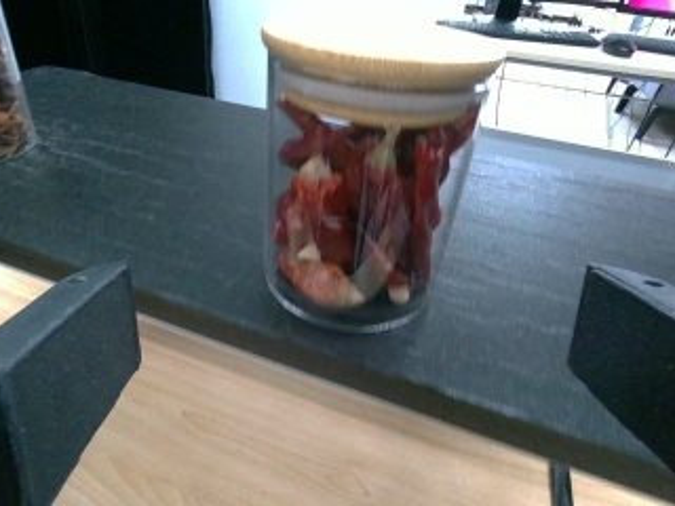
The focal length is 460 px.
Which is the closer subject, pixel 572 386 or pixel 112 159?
pixel 572 386

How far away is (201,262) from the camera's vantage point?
15.2 centimetres

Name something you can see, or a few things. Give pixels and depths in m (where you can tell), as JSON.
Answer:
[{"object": "chili jar", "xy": [372, 180]}, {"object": "black shelf", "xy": [127, 159], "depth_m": 0.213}]

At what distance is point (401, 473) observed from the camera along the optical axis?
0.327 m

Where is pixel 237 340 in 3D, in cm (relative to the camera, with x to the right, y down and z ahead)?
(-3.0, 2.6, 13.3)

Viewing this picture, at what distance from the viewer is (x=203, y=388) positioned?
1.218ft

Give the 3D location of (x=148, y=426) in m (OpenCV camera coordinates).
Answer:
(-0.142, 0.131, 0.336)

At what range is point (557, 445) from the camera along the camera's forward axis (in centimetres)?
11.4

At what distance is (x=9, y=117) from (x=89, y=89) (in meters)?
0.114

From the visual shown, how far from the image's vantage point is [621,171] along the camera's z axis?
1603mm

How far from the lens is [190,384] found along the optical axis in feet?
1.227

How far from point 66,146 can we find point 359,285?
0.580 feet

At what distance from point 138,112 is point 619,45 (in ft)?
4.377

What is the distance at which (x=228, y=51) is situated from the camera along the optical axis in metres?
1.712

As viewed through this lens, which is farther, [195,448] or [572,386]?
[195,448]

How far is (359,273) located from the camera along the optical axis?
0.127 m
